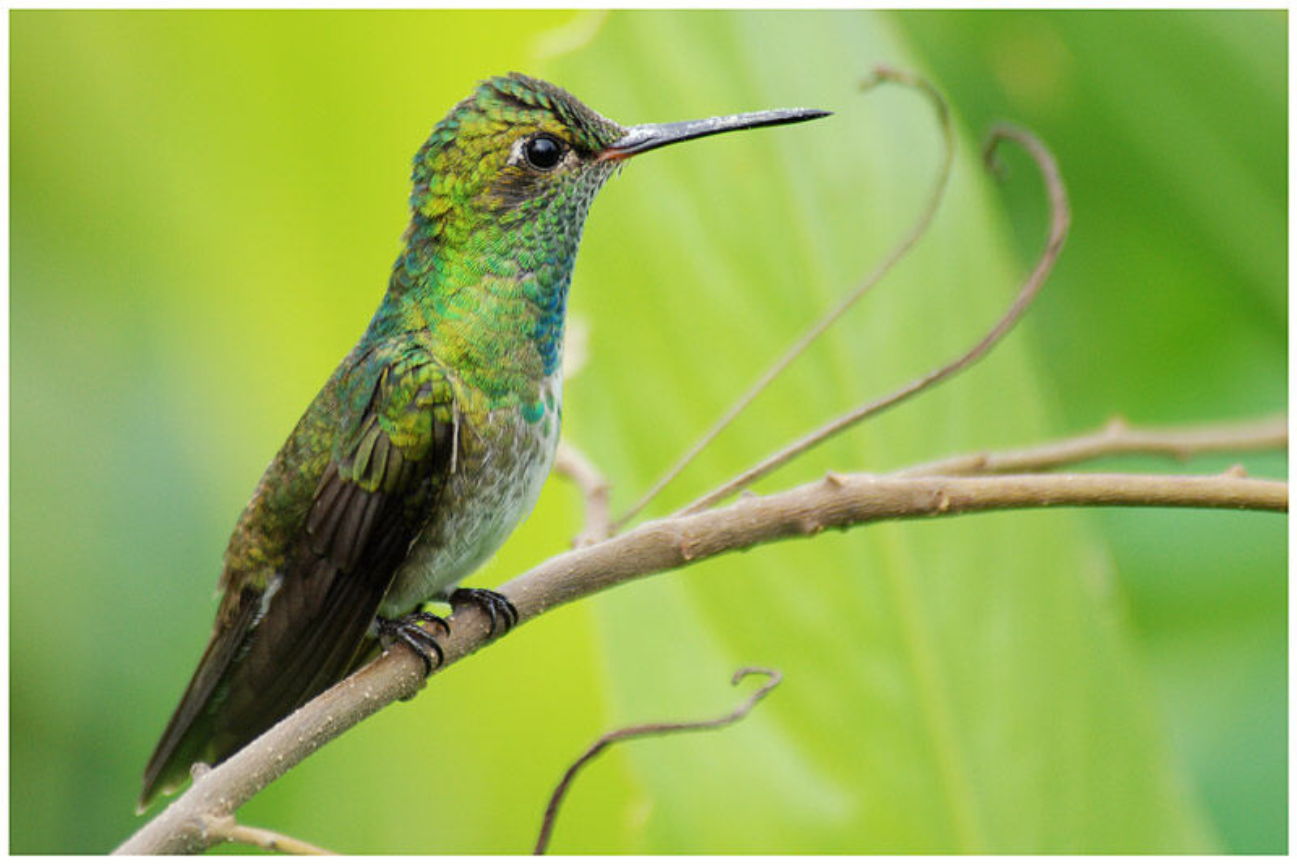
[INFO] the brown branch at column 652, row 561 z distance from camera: 19.2 centimeters.
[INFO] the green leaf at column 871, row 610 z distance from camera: 23.1 centimeters.
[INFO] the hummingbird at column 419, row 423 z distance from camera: 20.8 centimeters.
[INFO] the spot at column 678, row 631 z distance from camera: 23.3 centimeters.
